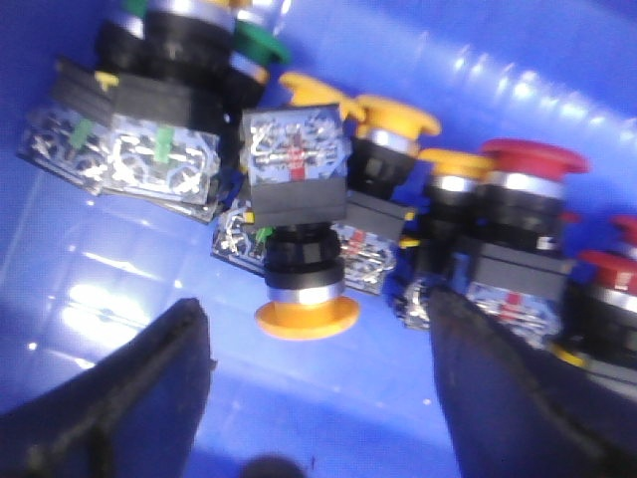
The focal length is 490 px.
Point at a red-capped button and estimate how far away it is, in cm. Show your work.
Position in the image: (531, 158)
Edge pixels: (531, 174), (538, 142)
Apparent size = √((538 - 531)² + (174 - 142)²) = 33 px
Real size ≈ 1.1 cm
Distance from the camera = focal length · real size / apparent size = 490 · 1.1 / 33 = 16.3 cm
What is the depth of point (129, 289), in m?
0.212
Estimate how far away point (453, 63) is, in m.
0.220
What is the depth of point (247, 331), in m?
0.219
